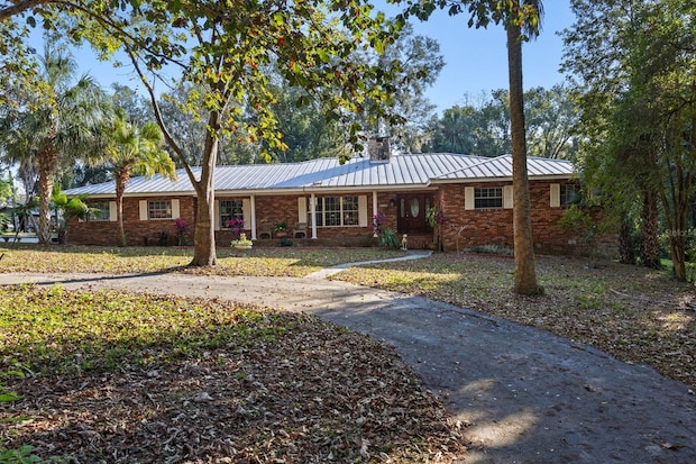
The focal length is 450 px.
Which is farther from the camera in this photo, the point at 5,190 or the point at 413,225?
the point at 413,225

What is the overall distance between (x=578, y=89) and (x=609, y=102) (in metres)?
2.23

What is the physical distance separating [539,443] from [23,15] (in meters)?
8.49

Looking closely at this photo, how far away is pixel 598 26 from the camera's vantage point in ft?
43.6

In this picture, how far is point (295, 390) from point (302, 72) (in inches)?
103

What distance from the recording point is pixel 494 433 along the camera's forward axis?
331 cm

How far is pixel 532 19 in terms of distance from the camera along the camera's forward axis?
3.81m

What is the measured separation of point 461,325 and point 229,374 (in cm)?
347

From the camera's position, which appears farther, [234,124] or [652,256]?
[652,256]

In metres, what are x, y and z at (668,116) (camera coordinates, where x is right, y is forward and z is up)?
(6.12, 8.55, 2.21)

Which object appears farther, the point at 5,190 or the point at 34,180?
the point at 34,180

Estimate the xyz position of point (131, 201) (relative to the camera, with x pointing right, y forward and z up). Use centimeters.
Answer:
(-926, 1905, 130)

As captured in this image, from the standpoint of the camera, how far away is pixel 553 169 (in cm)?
1615

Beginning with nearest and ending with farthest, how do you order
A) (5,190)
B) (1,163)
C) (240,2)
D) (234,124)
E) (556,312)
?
1. (240,2)
2. (234,124)
3. (556,312)
4. (5,190)
5. (1,163)

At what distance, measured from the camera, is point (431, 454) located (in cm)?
297

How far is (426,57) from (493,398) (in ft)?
92.0

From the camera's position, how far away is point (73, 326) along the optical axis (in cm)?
522

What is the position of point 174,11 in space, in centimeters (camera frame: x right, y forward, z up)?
(-123, 316, 156)

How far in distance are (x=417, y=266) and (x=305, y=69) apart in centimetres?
933

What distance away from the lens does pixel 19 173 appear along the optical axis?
109ft

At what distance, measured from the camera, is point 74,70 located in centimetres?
1619

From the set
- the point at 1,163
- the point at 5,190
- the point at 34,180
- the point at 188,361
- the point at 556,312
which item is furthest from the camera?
the point at 34,180

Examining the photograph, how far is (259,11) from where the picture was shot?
3.47 meters
